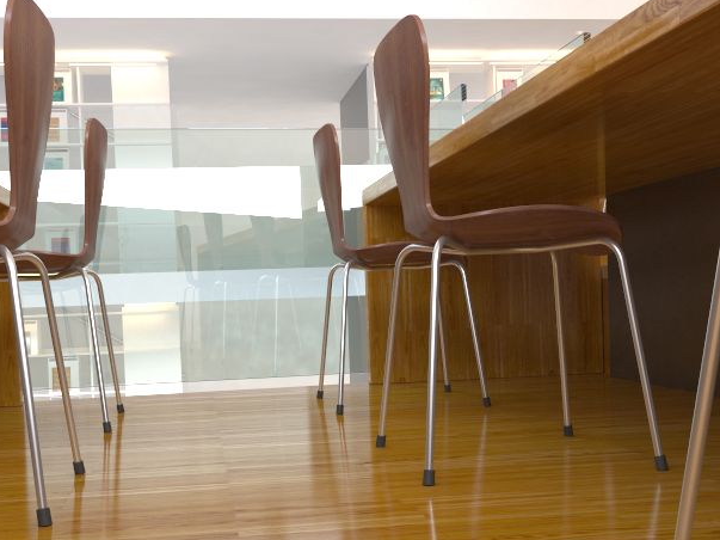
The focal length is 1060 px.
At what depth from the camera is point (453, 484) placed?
5.01 ft

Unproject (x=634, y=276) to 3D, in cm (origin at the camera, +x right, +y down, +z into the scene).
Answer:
(79, 2, 306)

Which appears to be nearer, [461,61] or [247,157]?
[247,157]

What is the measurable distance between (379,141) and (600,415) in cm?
137

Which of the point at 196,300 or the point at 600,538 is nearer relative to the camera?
the point at 600,538

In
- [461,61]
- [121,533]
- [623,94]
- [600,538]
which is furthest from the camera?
[461,61]

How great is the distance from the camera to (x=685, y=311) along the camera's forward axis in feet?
9.00

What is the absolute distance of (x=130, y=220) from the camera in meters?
3.18

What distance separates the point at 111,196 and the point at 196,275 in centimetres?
34

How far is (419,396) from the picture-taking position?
9.39 feet

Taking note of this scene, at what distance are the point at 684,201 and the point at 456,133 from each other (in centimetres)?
89

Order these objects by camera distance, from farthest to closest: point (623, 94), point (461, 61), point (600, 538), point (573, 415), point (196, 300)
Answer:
1. point (461, 61)
2. point (196, 300)
3. point (573, 415)
4. point (623, 94)
5. point (600, 538)

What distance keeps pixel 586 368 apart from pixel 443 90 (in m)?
6.31

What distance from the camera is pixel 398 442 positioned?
198 centimetres

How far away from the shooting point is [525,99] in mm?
1688

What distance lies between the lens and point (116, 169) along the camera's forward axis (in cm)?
318

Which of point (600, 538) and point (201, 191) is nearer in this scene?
point (600, 538)

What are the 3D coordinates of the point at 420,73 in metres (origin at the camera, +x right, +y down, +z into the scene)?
(0.09, -0.29, 1.57)

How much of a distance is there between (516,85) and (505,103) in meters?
2.54

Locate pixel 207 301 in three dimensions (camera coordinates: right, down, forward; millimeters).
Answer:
(-466, 97, 3225)

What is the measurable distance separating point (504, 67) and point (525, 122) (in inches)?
315

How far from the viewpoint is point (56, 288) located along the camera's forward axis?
3.12m

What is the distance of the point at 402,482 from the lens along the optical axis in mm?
1560
